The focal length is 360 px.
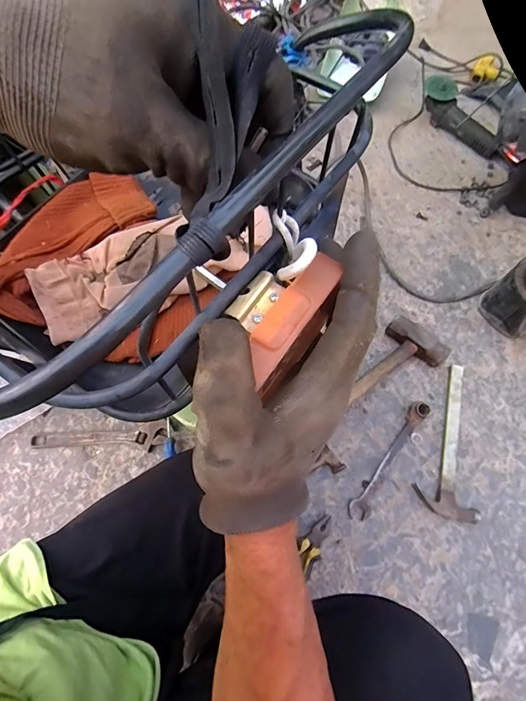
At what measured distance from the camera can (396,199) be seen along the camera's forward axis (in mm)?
1047

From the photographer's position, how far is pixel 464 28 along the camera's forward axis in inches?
53.89

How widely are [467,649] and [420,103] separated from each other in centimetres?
147.3

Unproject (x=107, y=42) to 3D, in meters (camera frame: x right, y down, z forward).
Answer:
(-0.051, -0.101, 0.120)

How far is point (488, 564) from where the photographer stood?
2.265 ft

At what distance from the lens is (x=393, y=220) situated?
1012 mm

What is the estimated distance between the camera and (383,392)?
2.681ft

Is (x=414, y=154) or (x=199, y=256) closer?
(x=199, y=256)

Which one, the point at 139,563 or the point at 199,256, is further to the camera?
the point at 139,563

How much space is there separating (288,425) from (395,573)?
679 millimetres

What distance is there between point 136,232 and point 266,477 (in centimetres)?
22.9

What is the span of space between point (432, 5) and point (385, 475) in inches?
66.32

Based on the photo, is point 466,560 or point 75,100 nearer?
point 75,100

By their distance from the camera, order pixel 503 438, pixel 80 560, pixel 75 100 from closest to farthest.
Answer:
pixel 75 100 → pixel 80 560 → pixel 503 438

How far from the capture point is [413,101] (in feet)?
3.994

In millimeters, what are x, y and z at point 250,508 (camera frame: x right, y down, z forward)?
(-6, 81, 185)

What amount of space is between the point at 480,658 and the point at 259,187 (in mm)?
865

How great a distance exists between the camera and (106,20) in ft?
0.394

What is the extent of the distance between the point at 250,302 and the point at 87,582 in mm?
403

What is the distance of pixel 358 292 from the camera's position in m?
0.183

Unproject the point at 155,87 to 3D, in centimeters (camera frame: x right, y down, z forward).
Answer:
(-3.9, -9.4, 13.1)

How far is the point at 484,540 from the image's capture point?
708 mm

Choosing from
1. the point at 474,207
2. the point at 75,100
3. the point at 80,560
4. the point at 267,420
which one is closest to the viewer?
the point at 75,100
